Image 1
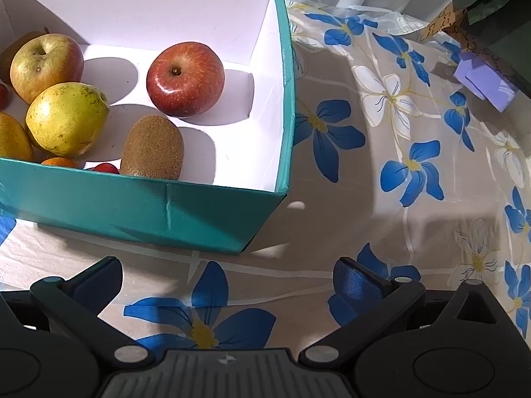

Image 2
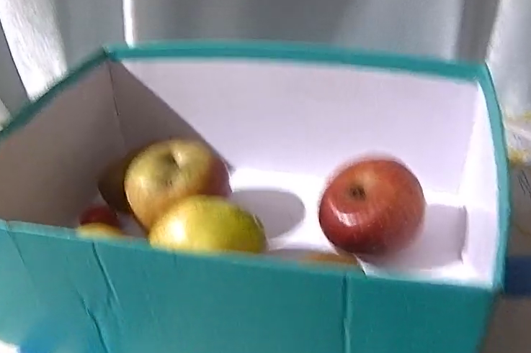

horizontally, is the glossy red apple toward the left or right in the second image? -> right
